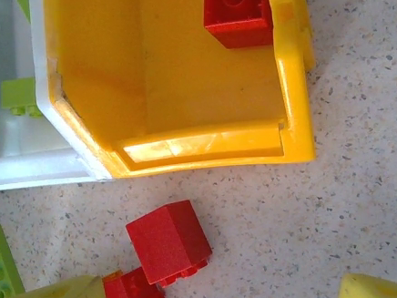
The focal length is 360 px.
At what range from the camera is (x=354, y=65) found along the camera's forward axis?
19.7 centimetres

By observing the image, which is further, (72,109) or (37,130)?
(37,130)

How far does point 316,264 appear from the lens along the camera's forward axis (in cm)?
20.1

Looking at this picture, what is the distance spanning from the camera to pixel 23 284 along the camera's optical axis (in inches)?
11.41

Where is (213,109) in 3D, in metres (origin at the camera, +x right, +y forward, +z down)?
(0.010, 0.226, -0.024)

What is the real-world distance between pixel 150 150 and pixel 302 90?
91 mm

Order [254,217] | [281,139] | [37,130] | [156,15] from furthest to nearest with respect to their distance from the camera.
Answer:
[37,130] > [156,15] > [254,217] > [281,139]

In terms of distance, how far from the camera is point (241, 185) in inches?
8.69

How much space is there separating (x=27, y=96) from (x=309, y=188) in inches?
7.71

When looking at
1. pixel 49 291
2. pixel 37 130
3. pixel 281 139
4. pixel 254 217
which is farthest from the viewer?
pixel 37 130

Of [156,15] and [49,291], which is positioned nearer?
[49,291]

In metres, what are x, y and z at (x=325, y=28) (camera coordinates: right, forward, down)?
(0.074, 0.204, -0.069)

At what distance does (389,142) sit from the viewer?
0.19 m

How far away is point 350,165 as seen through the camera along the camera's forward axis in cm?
19.6

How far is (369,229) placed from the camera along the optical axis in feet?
0.62

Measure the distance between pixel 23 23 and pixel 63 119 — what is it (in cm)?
15.7

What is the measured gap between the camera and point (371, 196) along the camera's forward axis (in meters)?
0.19

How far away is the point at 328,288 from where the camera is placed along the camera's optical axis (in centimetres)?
19.8

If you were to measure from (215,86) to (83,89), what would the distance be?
8.0 cm

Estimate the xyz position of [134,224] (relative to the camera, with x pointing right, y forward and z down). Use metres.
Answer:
(-0.038, 0.214, 0.045)

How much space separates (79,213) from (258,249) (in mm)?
138

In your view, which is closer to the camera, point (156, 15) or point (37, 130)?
point (156, 15)

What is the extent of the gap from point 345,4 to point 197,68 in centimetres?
9.5
